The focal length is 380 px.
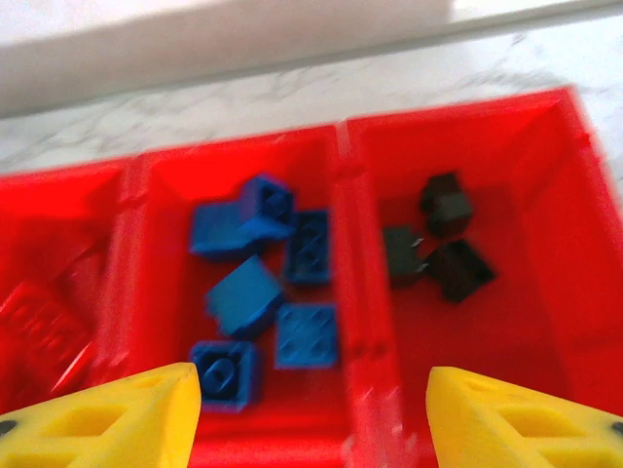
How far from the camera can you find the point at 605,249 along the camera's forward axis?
0.171 meters

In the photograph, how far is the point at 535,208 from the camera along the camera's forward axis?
23.2 centimetres

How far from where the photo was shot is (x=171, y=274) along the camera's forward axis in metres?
0.228

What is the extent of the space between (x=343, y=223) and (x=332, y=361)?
72 mm

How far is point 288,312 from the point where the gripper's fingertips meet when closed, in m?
0.119

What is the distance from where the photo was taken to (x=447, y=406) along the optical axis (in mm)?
81

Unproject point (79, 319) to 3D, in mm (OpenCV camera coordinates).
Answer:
(-143, 50, 233)

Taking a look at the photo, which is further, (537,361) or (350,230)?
(537,361)

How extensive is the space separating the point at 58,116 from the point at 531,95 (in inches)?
15.79

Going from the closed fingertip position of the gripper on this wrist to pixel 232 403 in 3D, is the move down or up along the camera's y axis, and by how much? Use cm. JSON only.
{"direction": "down", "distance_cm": 4.9}

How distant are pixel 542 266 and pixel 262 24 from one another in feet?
0.942

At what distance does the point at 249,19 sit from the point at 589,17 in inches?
11.12

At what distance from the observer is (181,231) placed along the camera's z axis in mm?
245

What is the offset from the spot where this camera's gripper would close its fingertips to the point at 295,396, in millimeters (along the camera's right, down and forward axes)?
(-10, 60, 139)

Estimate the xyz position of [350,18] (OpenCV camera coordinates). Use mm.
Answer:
(34, -189, 328)

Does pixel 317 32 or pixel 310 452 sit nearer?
pixel 310 452

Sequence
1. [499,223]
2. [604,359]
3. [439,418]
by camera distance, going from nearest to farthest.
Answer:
[439,418] < [604,359] < [499,223]

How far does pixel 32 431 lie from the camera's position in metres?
0.061

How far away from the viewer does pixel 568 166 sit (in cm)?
19.3

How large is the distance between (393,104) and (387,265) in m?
0.151

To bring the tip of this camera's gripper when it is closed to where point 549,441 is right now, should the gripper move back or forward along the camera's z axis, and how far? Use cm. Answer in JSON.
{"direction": "back", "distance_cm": 3.4}

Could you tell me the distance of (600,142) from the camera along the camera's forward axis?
0.876 ft

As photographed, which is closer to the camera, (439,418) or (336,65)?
(439,418)

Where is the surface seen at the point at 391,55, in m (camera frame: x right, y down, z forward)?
(0.069, -0.157, 0.328)

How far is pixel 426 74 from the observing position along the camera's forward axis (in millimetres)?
314

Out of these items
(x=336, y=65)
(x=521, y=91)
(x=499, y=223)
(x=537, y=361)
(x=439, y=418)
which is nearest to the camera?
(x=439, y=418)

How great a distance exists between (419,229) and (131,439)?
0.225m
